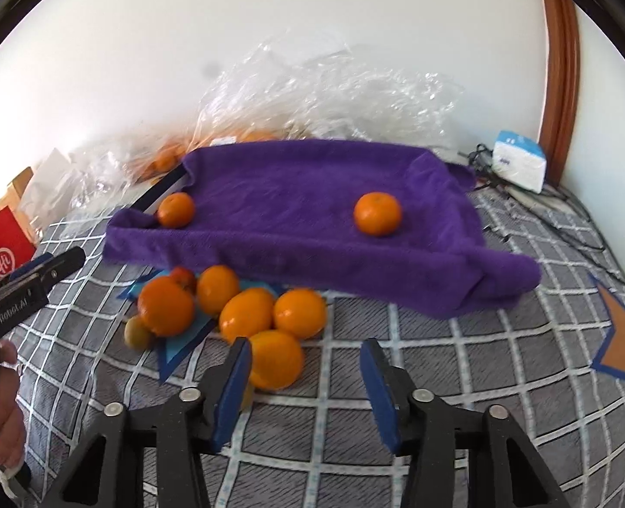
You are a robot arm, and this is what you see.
Is pixel 236,328 farther from the camera than the purple towel at 301,185? Answer in JSON. -> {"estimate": false}
Judge whether pixel 497,338 lies more than 6.7 centimeters away from the camera. Answer in JSON. -> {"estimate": true}
Let me know the depth of pixel 276,475. Use centimetres. Round it. Answer in JSON. -> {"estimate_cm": 10}
distance camera pixel 314,136
Use centimetres. Round it. Answer in JSON. -> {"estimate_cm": 35}
Which object has the greater depth, pixel 185,162 or pixel 413,427? Answer in JSON. -> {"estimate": "pixel 185,162"}
Work out how far pixel 399,446 is from the camera's viewpoint. Use centimetres. Round it. Answer in JSON. -> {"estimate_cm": 6}
Length of the straight line joining the purple towel at 301,185 and pixel 236,328? Use centimetres. Round it. Answer in JSON. -> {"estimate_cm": 20}
